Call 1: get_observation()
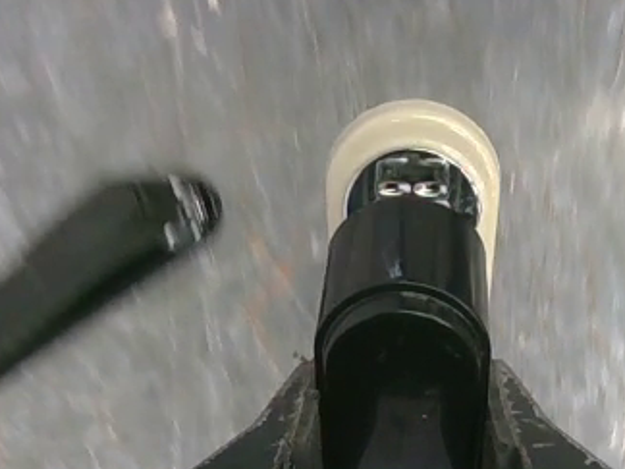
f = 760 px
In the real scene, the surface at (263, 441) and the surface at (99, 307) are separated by 29.4 centimeters, point to point.
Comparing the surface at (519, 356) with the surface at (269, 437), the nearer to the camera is the surface at (269, 437).
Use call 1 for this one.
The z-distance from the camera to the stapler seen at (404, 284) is 11.1 centimeters.
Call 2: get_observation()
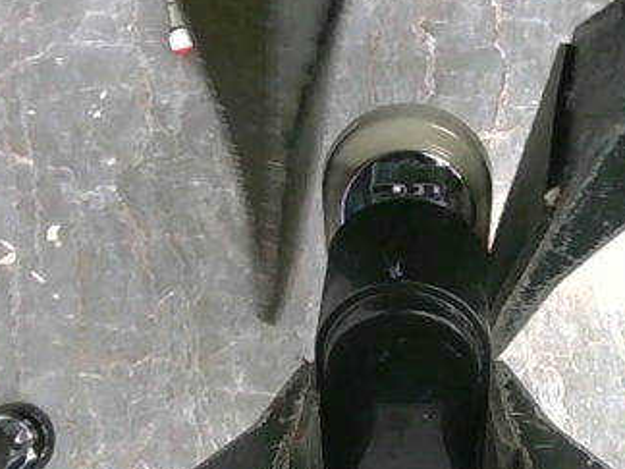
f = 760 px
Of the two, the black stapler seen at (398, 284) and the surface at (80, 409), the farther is the surface at (80, 409).
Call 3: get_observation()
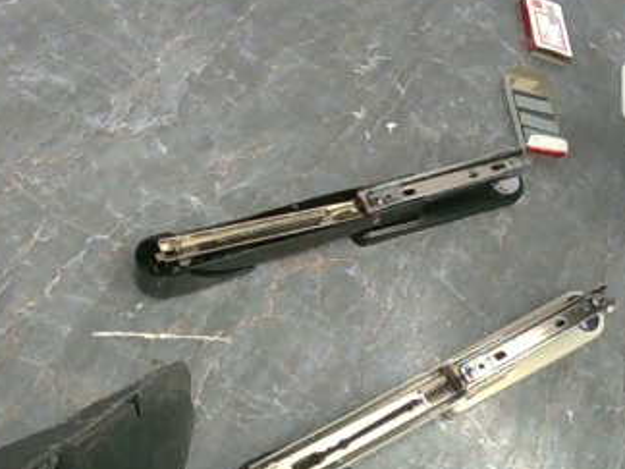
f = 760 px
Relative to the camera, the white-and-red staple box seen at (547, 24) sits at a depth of 66.0 centimeters.
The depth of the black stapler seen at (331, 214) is 45.3 centimeters.
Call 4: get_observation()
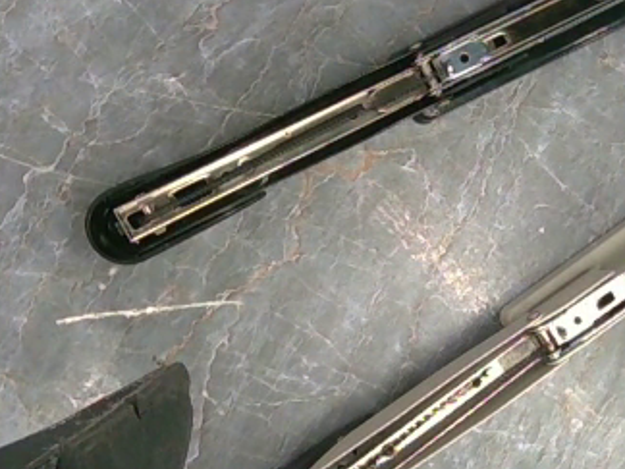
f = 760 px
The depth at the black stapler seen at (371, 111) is 30.1 centimeters.
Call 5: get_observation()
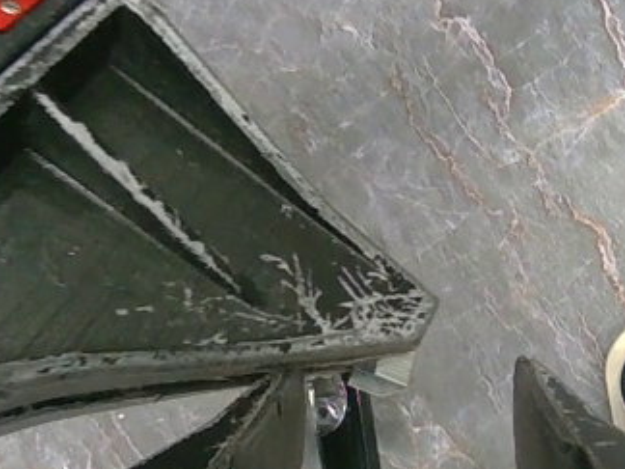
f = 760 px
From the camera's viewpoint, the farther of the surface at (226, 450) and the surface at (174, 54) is the surface at (174, 54).
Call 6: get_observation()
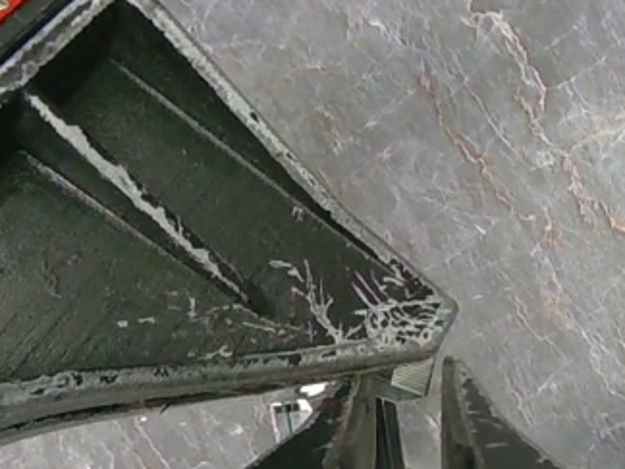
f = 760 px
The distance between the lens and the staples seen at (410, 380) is 14.0 centimeters.
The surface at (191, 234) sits 12.2 centimeters from the camera.
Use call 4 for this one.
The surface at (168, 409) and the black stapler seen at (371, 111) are 18.8 centimeters apart.
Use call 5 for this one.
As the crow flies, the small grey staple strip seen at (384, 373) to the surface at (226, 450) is 5.5 centimeters.
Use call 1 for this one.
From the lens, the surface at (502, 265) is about 33.2 centimeters away.
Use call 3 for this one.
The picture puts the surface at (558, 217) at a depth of 55.1 centimeters.
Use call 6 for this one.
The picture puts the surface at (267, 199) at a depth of 13.1 centimeters.
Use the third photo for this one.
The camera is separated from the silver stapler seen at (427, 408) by 40.9 centimeters.
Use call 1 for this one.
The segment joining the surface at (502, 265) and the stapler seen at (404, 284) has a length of 23.3 centimeters.
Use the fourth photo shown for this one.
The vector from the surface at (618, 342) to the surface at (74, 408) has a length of 24.0 centimeters.
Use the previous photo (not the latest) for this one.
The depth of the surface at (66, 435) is 34.0 centimeters.
